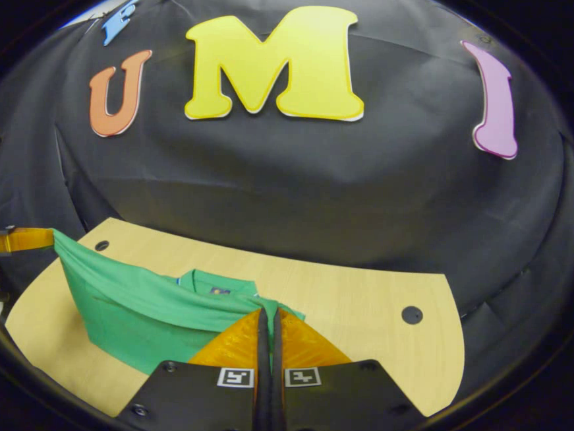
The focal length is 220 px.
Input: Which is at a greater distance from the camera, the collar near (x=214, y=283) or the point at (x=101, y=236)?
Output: The point at (x=101, y=236) is further.
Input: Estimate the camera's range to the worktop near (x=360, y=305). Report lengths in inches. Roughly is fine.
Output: Roughly 15 in.
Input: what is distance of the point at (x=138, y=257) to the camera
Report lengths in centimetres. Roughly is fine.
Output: Maybe 45 cm.
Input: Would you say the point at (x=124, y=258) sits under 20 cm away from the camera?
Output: no
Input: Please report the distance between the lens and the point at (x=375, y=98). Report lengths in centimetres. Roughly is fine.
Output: It's roughly 28 cm from the lens.
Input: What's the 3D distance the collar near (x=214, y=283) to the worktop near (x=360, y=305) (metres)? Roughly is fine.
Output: Roughly 0.31 m in a straight line.
